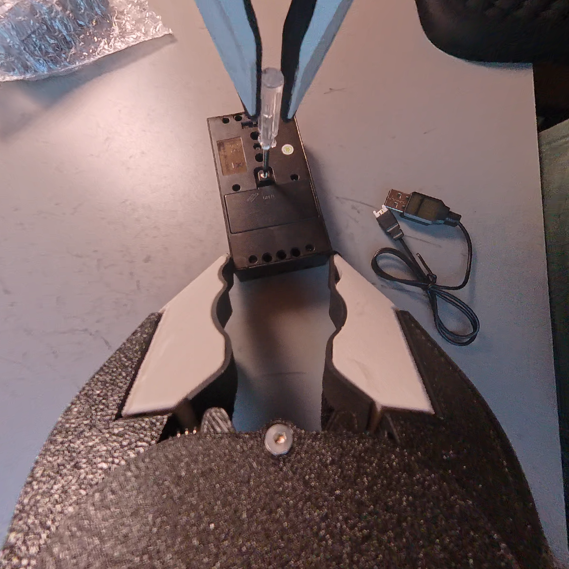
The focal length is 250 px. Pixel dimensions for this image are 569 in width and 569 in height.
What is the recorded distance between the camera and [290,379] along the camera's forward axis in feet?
0.47

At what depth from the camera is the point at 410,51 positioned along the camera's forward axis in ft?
0.66

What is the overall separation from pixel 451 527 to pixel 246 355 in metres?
0.12

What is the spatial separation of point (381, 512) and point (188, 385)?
0.166 feet

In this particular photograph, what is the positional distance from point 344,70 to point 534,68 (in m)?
0.17

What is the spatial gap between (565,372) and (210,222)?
23.7cm

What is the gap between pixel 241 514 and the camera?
0.04m

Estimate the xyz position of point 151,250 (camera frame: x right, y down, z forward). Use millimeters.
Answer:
(-87, -23, 162)

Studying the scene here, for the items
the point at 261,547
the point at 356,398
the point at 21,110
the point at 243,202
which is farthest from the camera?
the point at 21,110

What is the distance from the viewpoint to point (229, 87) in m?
0.19

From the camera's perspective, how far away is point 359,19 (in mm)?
209

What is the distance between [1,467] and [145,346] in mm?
142

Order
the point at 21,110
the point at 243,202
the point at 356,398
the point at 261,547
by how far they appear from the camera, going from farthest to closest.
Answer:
the point at 21,110
the point at 243,202
the point at 356,398
the point at 261,547

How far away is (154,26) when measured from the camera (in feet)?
0.65

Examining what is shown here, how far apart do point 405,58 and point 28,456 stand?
0.37 meters

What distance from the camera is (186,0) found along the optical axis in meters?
0.21

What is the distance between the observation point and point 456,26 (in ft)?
0.62

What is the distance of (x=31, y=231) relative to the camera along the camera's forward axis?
6.43 inches

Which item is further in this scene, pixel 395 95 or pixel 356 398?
pixel 395 95

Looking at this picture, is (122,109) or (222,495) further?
(122,109)

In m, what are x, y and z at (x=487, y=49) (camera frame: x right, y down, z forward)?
(0.159, -0.184, 0.192)

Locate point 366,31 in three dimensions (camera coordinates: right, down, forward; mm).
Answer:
(69, -212, 206)
